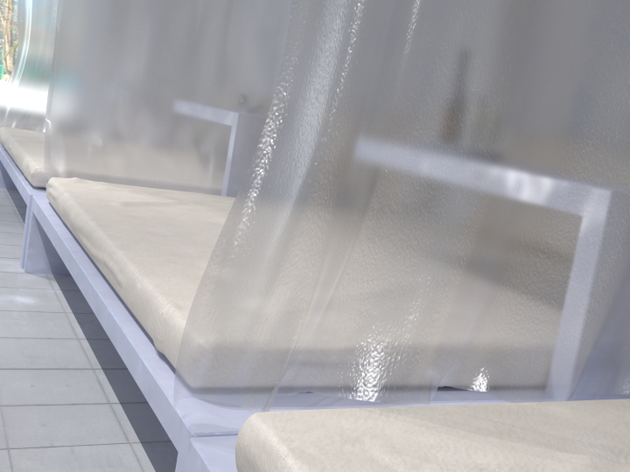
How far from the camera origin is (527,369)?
1.41 meters

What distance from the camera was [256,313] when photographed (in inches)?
45.4

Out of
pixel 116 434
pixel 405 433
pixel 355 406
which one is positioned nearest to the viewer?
pixel 405 433

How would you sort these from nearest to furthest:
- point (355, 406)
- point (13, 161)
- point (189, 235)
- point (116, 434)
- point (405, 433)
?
1. point (405, 433)
2. point (355, 406)
3. point (116, 434)
4. point (189, 235)
5. point (13, 161)

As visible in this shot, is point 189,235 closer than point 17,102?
Yes

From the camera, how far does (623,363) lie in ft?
5.11

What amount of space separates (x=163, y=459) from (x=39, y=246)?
163cm

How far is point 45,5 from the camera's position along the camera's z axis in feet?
16.5

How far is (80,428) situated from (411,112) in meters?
1.11

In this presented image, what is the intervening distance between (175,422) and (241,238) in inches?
12.5

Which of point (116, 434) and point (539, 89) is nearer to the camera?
point (539, 89)

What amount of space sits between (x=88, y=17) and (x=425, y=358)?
7.70 ft

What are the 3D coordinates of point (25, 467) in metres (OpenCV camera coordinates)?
(-0.58, 0.46, 1.61)

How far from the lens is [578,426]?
115 cm

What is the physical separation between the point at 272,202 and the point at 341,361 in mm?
291

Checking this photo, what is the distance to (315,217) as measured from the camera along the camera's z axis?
1132 millimetres

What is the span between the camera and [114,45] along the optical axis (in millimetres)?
3124

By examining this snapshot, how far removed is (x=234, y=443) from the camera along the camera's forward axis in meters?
1.15

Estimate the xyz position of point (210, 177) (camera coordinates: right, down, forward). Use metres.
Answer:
(-0.45, -0.25, 3.37)

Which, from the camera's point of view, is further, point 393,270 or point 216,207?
point 216,207

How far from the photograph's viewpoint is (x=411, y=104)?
3.99ft

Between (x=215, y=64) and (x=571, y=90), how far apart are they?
2.21 metres

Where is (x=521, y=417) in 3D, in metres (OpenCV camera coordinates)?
(0.31, 0.27, 1.15)
